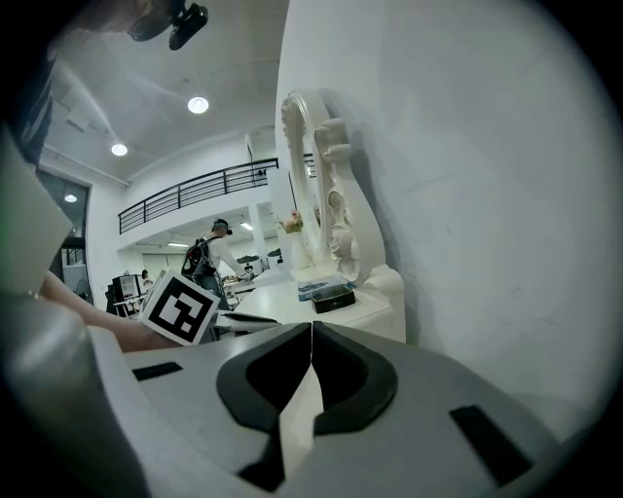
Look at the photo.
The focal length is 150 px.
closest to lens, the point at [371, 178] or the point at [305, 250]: The point at [371, 178]
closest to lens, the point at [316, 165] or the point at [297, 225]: The point at [316, 165]
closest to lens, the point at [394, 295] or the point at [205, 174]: The point at [394, 295]
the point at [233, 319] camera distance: 186 mm
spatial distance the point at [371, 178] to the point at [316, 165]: 124 mm
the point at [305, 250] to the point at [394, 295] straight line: 644 mm
